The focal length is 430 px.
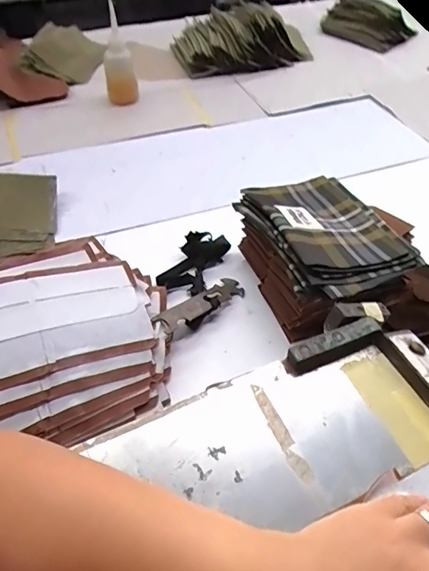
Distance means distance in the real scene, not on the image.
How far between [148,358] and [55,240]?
0.28m

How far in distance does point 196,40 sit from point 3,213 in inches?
23.29

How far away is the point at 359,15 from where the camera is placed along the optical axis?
1072 millimetres

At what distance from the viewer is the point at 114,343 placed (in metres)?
0.46

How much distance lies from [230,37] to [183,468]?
0.92 m

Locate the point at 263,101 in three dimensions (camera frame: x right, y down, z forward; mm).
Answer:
(104, -387, 909)

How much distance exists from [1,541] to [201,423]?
5.65 inches

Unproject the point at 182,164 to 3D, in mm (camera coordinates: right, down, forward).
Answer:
(-59, -218, 778)

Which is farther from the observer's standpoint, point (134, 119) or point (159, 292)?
point (134, 119)

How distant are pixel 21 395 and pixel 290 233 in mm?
313

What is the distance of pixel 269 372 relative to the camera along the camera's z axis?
345 mm

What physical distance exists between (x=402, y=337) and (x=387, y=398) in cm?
5.5

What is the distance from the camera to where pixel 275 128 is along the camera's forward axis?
2.722 feet

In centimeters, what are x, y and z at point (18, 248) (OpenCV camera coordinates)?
(-29.0, -5.5, 64.1)

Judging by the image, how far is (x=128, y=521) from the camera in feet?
0.71

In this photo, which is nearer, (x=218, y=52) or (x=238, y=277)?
(x=238, y=277)

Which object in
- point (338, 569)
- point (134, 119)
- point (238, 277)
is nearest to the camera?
point (338, 569)

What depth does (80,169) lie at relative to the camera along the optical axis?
0.75 meters

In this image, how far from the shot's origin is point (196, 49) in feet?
3.12

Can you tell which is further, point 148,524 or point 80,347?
point 80,347

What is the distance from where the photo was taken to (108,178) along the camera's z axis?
0.75 metres

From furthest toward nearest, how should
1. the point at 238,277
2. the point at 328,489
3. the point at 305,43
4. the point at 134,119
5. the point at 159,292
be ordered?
1. the point at 305,43
2. the point at 134,119
3. the point at 238,277
4. the point at 159,292
5. the point at 328,489

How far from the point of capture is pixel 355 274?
43.8 centimetres
